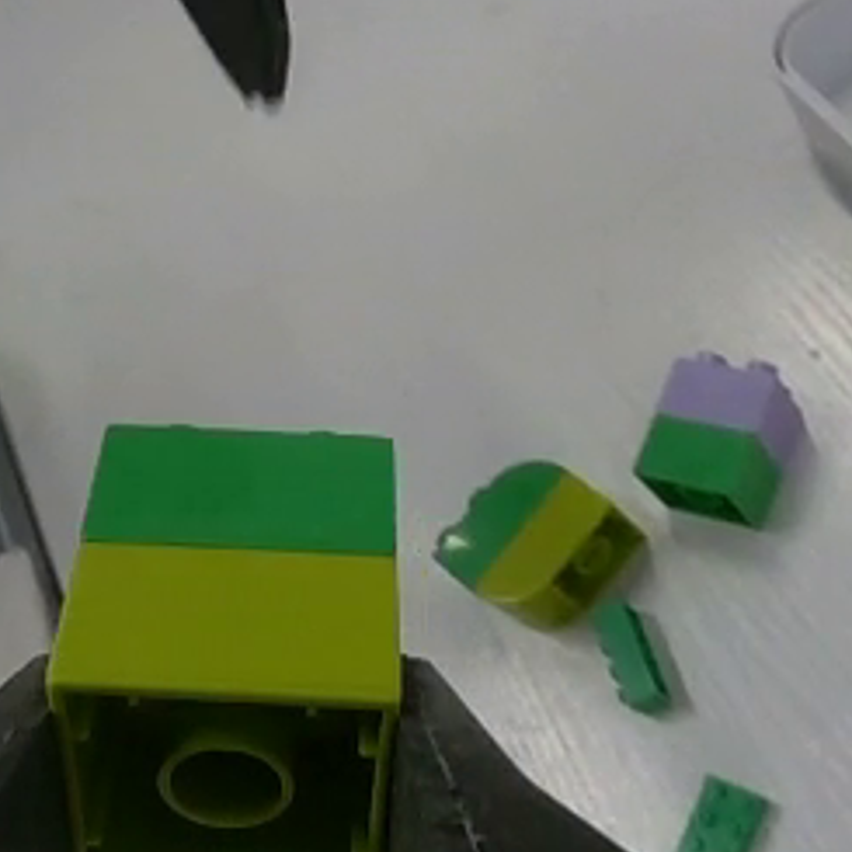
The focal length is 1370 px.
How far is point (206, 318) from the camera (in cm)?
56.9
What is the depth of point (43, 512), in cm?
58.5
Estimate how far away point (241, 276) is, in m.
0.565
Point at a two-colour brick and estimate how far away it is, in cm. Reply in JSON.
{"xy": [234, 523], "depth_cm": 13.8}
